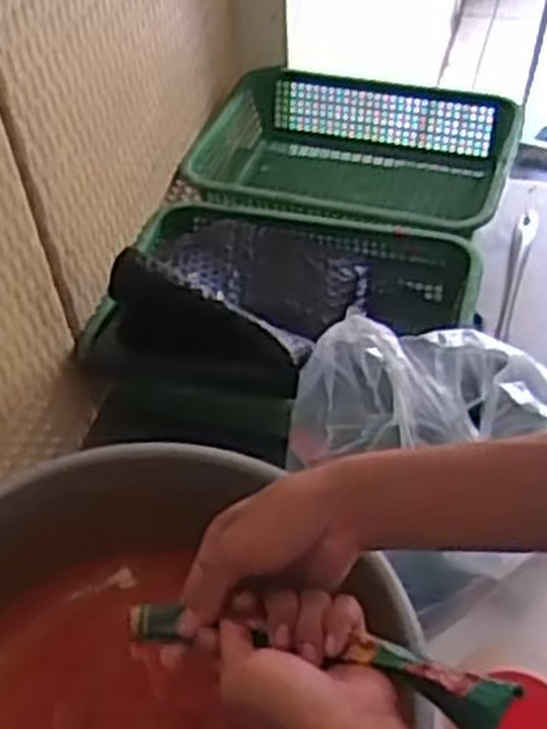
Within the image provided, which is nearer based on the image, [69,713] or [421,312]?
[69,713]

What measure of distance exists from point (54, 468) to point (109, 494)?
0.05m

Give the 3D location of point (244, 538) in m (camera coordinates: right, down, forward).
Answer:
(-0.017, 0.102, 0.570)

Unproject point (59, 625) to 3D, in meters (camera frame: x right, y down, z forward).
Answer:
(-0.164, 0.200, 0.741)

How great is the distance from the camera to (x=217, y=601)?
1.878ft

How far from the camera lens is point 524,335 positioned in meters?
1.02

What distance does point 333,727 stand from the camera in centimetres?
48.4

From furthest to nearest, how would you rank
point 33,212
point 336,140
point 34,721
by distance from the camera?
point 336,140 → point 33,212 → point 34,721

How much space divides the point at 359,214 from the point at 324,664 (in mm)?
595

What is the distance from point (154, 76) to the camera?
1027mm

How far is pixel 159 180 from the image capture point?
3.529 ft

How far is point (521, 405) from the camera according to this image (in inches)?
30.38

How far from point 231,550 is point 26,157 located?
0.40 m

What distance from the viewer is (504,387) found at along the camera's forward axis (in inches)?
30.68

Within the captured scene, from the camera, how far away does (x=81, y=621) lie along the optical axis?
2.447 feet

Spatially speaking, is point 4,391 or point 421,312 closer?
point 4,391

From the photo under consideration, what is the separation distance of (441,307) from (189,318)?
31.8cm

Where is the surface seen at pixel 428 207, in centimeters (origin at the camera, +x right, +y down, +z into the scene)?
(19.4, -19.6, 123.0)

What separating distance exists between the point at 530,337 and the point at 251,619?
55.7 cm

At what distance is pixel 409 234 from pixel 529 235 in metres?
0.18

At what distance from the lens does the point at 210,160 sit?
119.4 centimetres

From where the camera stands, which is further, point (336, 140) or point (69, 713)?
point (336, 140)

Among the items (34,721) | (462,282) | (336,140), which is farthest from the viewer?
(336,140)
